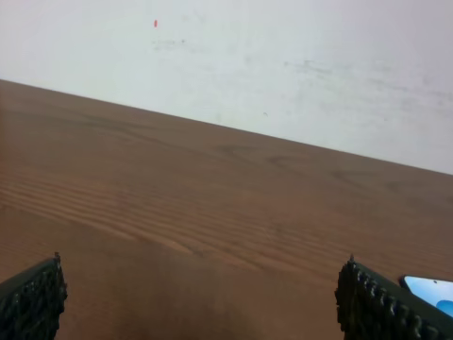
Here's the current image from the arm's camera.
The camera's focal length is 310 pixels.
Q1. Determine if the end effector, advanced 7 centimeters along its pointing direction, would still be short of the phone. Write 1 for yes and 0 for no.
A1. 1

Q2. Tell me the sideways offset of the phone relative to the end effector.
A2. Maybe 25.4 centimeters to the right.

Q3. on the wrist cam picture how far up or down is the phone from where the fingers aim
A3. Offset is 18.4 centimeters down.

